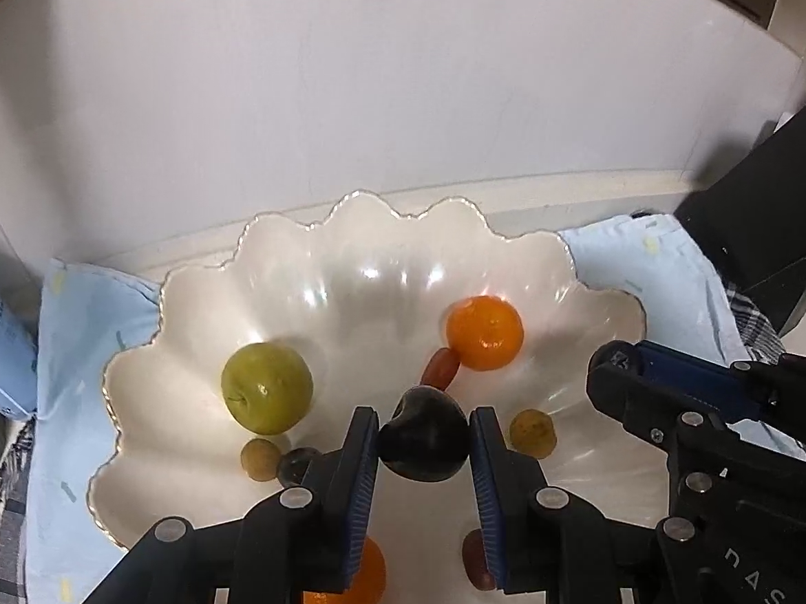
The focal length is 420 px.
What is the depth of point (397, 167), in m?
0.263
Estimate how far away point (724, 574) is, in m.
0.050
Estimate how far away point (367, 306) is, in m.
0.261
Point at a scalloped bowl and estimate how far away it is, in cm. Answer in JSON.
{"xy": [359, 250], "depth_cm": 25.7}
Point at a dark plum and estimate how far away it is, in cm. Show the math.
Position in the image: (422, 433)
Edges: (402, 477), (453, 399)
Apparent size = sqrt((453 - 402)^2 + (477 - 399)^2) = 93 px
Actual size ≈ 2.7 cm
Depth = focal length * actual size / apparent size = 420 * 2.7 / 93 = 12.2 cm
